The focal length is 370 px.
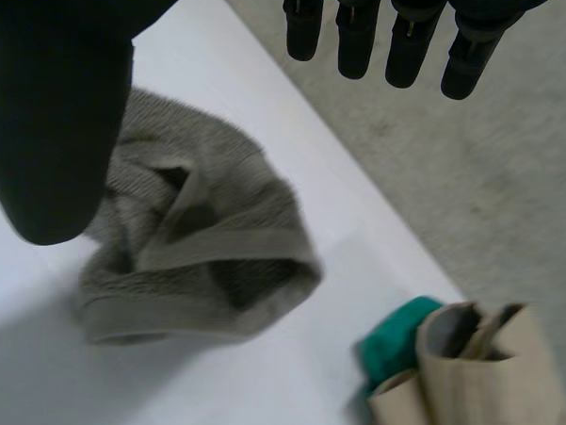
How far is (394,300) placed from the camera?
0.458 meters

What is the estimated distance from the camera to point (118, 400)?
0.643 ft

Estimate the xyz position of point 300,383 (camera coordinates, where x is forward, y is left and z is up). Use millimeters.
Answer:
(284, -14, -131)

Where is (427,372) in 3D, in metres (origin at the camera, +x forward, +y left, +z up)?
(0.255, -0.100, -0.111)

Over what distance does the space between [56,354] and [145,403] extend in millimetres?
53

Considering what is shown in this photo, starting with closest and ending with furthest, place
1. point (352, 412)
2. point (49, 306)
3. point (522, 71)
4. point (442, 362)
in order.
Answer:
1. point (49, 306)
2. point (442, 362)
3. point (352, 412)
4. point (522, 71)

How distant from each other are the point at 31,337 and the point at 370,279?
0.352 meters

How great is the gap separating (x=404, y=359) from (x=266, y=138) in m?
0.307

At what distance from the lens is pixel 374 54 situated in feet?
1.990

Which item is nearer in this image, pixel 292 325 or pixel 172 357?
pixel 172 357

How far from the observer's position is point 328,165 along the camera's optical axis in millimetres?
572

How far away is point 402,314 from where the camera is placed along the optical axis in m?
0.405

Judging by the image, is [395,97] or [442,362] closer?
[442,362]

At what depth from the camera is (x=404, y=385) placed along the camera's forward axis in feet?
0.859

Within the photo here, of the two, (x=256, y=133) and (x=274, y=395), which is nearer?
(x=274, y=395)

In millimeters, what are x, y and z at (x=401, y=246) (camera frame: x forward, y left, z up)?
(583, -187, -53)

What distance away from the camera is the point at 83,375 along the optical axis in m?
0.192

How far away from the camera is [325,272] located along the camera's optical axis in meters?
0.391

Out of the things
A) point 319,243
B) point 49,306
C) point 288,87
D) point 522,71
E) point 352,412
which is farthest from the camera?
point 288,87

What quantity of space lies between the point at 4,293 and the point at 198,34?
1.499 feet

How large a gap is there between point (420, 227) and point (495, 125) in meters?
0.201

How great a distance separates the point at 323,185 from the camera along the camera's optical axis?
0.518 metres

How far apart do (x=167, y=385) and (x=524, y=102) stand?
0.583m
